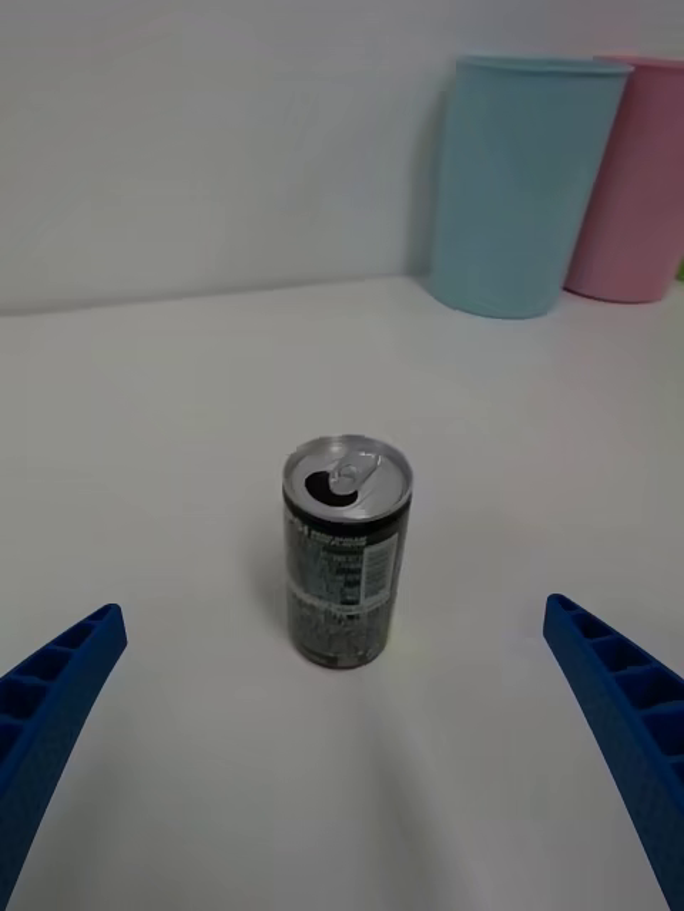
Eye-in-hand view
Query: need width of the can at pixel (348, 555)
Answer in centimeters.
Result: About 4.9 centimeters.
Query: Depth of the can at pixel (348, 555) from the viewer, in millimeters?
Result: About 218 millimeters.
